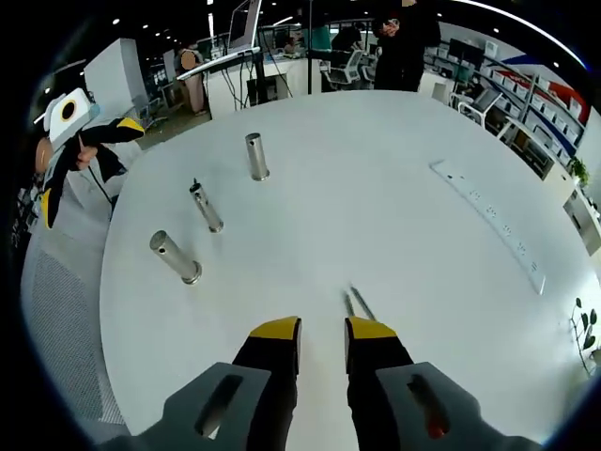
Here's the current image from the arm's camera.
What is the Euclidean distance between the spot at [243, 101] and the spot at [363, 304]? [cm] Use a full sentence. The actual distance between the spot at [243, 101] and the spot at [363, 304] is close to 202.3 cm.
Give the depth of the spot at [173, 147] relative to the camera. [cm] Use a full sentence. The distance between the camera and the spot at [173, 147] comes out to 36.0 cm.
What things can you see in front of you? I can see a white table with metal cylindrical parts, a thin pointed item near my gripper and a white power strip, with an office behind.
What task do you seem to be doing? I seem to be handling small metal parts on a white table, perhaps to pick them up or put them together.
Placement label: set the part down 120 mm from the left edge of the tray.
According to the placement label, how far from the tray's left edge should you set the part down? 120 mm
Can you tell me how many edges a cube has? 12 edges
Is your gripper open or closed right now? Slightly open
